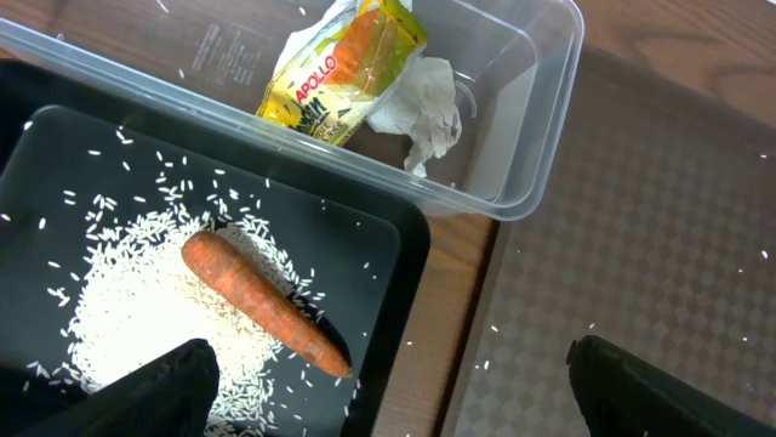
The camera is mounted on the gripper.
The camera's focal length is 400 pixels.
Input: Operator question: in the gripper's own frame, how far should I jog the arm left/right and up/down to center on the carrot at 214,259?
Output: 10 cm to the left, 5 cm down
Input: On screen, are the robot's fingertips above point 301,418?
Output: Yes
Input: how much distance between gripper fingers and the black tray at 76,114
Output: Roughly 27 cm
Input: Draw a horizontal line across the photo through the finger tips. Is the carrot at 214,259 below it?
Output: No
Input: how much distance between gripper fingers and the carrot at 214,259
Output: Roughly 17 cm
